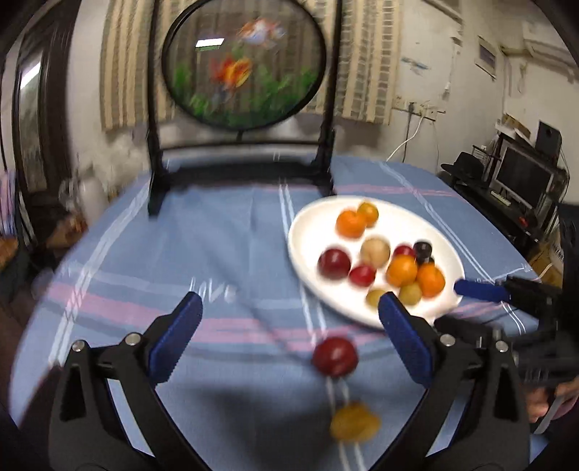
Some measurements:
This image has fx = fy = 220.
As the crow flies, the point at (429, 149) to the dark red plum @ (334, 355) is 137.8 cm.
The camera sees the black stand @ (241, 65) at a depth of 30.3 cm.
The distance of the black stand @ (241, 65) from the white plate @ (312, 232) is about 31.0 cm.
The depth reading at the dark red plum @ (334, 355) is 15.5 cm.
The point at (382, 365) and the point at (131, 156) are 132.2 cm apart.
